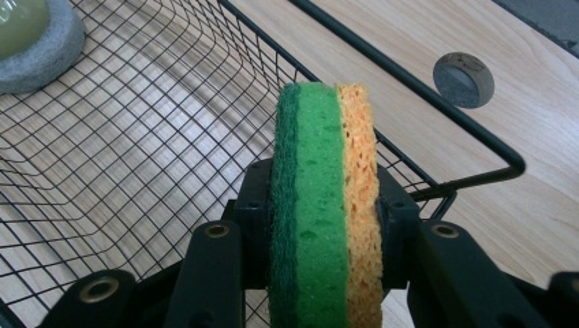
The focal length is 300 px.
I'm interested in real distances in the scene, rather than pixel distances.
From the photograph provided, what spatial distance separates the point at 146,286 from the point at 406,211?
0.062 meters

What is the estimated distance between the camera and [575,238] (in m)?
0.202

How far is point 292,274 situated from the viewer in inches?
2.66

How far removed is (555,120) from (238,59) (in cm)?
24.4

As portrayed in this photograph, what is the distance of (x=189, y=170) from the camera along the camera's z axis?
193 mm

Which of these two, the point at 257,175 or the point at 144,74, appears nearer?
the point at 257,175

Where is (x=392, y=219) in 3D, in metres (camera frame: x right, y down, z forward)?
(0.025, 0.014, 0.072)

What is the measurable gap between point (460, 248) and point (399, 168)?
0.148 meters

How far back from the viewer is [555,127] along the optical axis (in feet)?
0.732

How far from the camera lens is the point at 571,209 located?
0.679 feet

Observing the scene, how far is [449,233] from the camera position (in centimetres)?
7.1

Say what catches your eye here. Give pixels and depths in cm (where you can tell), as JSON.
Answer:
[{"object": "black wire basket", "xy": [403, 78]}, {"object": "round grey cap", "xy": [463, 79], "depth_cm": 24.1}]

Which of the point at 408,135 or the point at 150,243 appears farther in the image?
the point at 408,135

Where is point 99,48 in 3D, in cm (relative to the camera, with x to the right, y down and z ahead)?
(-13.7, -8.3, 21.2)

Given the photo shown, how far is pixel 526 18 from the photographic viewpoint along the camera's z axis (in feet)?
3.187

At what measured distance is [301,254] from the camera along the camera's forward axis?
0.068 metres

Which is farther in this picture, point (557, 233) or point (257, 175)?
point (557, 233)

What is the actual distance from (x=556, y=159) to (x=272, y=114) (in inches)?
8.29
